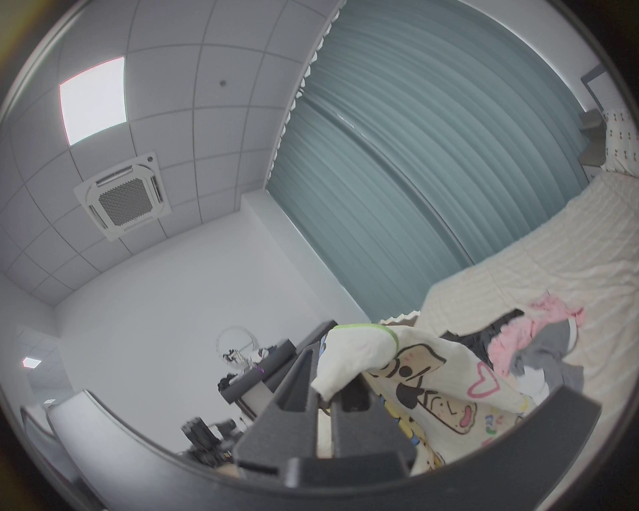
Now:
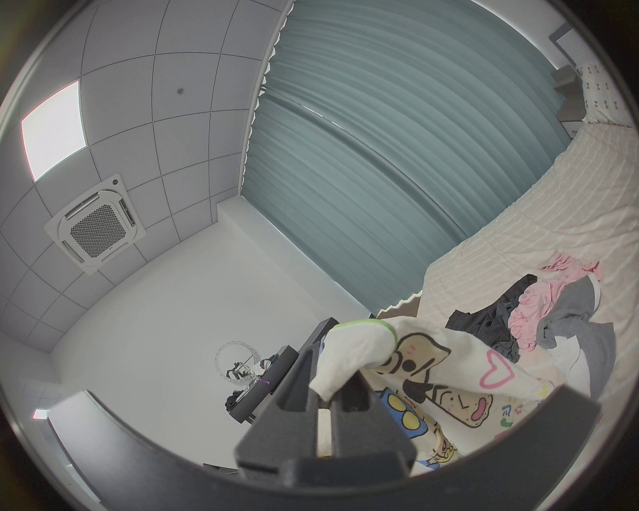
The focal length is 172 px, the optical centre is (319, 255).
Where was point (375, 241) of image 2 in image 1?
[386, 254]
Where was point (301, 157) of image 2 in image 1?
[328, 164]
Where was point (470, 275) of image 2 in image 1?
[467, 301]
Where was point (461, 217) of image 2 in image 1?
[470, 244]
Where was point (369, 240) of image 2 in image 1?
[381, 251]
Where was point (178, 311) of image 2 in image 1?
[189, 289]
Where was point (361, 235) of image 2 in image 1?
[374, 246]
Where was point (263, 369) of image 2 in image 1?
[260, 357]
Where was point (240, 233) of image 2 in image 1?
[259, 225]
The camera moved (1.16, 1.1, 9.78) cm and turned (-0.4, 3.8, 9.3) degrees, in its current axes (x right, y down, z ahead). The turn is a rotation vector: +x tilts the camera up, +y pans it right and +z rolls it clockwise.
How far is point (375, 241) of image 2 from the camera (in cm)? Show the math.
In image 1: (386, 254)
Lens distortion: small
With the camera's turn undone = (386, 254) rotated by (0.4, -3.8, -9.3) degrees = (372, 243)
Disparity in x = 372 − 375 = -3 px, too small to triangulate
Depth by eye ≈ 175.1 cm
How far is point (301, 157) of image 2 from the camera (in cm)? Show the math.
In image 1: (328, 164)
Lens distortion: too large to triangulate
Depth by eye ≈ 168.1 cm
